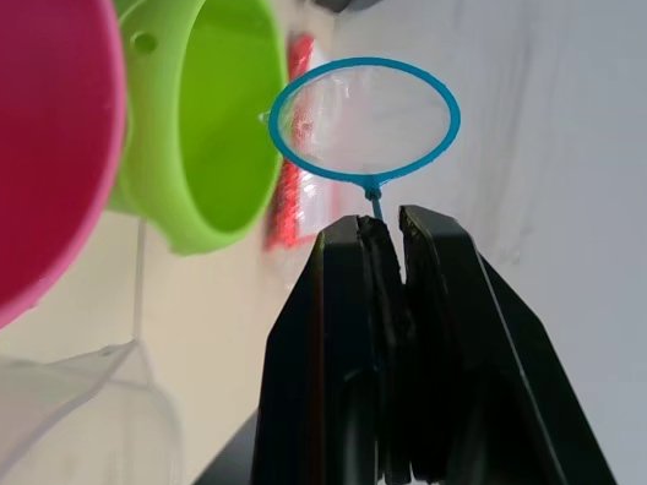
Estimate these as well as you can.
Q1. If I'm looking through this camera, how far away is the spot at pixel (359, 97)? In m, please. Format: JSON
A1. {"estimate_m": 0.187}

Q2. I need the depth offset of the spot at pixel (560, 32) relative to the spot at pixel (150, 112), please. In m, please. Format: JSON
A2. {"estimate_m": 0.399}

Q3. is the spot at pixel (401, 108) closer than 0.3 metres to the camera
Format: JSON
A3. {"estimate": true}

Q4. Range to the spot at pixel (12, 301)? In m, please. Format: JSON
A4. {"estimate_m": 0.122}

